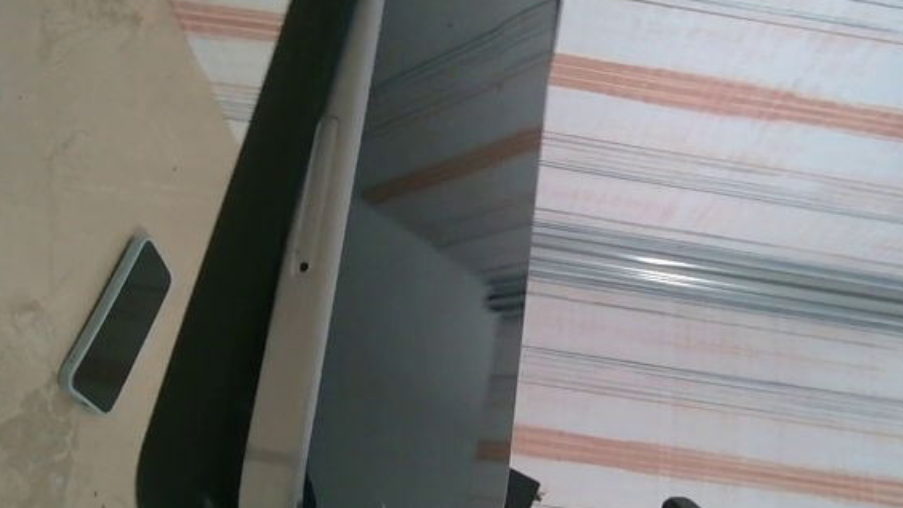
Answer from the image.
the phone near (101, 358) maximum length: 0.150 meters
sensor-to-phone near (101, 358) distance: 0.514 meters
